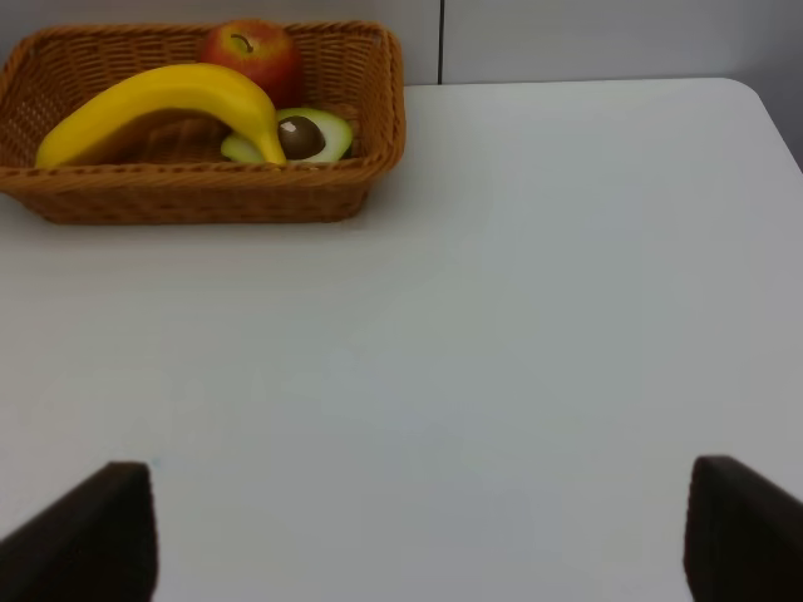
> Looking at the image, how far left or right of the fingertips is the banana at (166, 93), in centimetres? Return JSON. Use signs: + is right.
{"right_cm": -15.4}
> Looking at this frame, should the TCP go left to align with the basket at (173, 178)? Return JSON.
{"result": true}
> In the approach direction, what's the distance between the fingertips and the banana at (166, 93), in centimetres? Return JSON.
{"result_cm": 41.0}
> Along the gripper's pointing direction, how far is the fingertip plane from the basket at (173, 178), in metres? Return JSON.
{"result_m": 0.342}
